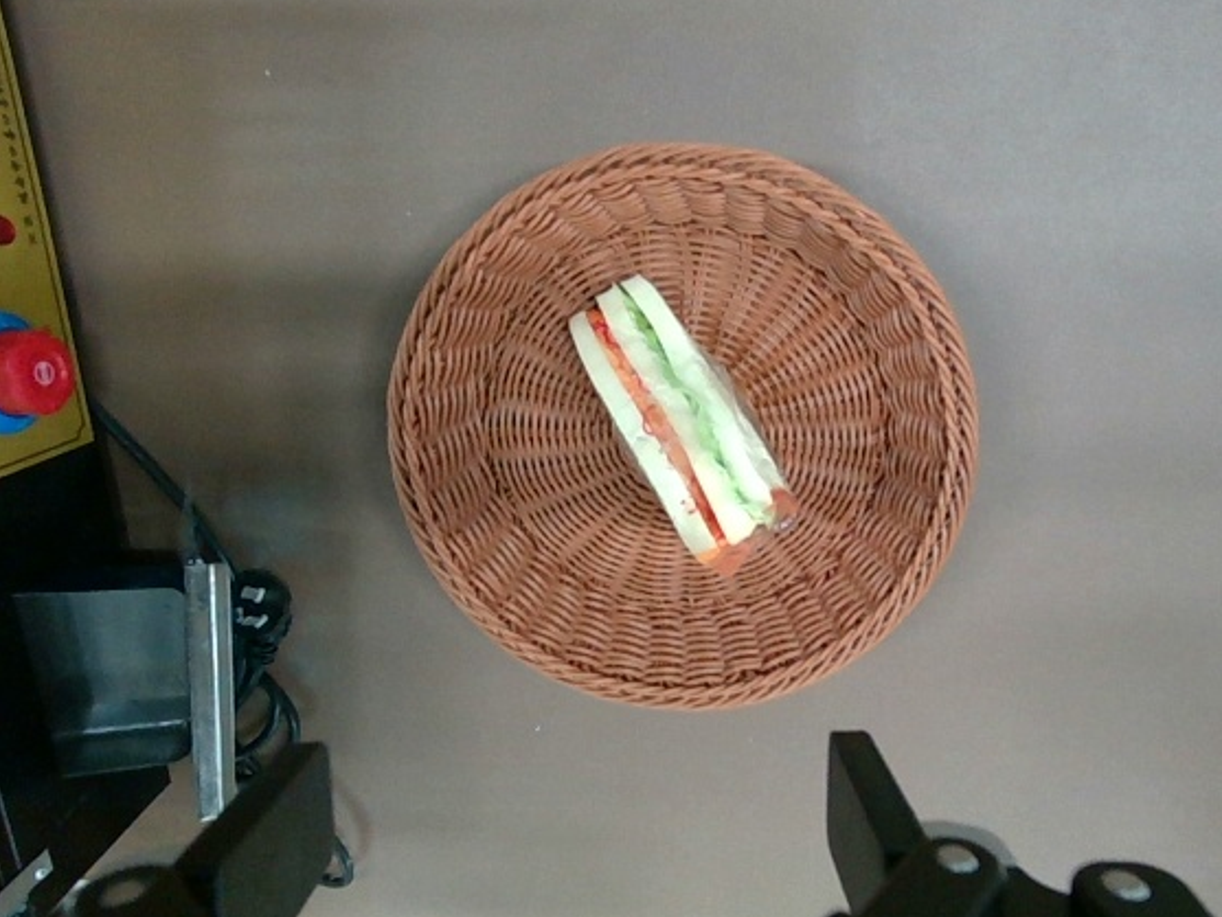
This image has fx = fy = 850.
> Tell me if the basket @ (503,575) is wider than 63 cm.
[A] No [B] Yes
A
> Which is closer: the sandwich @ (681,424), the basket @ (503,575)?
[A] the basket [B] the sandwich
B
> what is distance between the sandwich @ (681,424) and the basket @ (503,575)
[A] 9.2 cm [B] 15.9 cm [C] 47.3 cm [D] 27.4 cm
B
